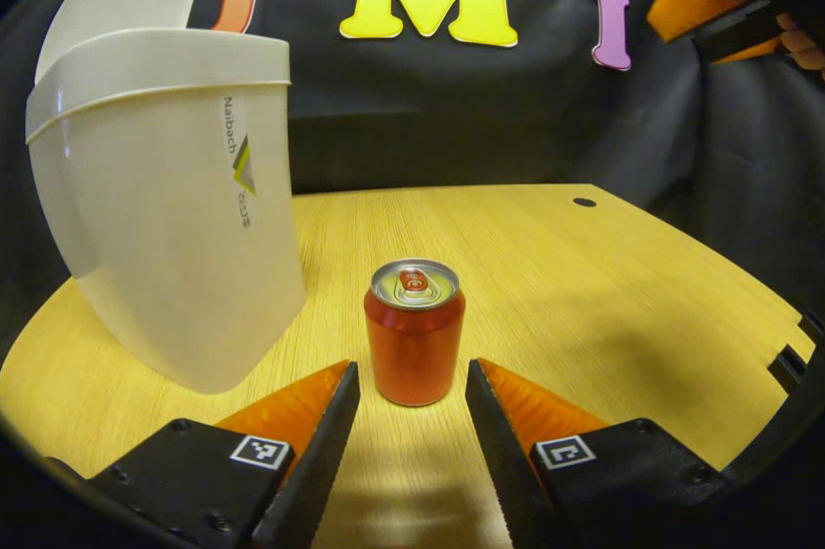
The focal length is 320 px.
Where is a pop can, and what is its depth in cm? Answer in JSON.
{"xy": [414, 333], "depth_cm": 16.1}
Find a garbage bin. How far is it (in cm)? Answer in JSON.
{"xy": [167, 198], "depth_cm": 13.1}
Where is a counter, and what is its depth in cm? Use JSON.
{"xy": [643, 291], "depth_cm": 32.8}
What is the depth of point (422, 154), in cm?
59.6
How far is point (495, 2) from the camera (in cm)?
44.8
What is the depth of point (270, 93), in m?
0.195
